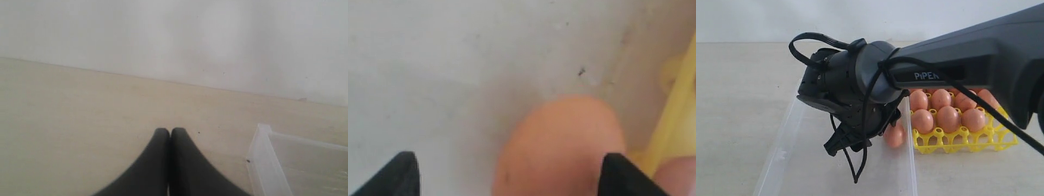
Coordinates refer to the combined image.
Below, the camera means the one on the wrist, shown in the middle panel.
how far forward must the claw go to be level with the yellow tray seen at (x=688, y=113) Looks like 36 millimeters.
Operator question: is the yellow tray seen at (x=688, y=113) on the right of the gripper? Yes.
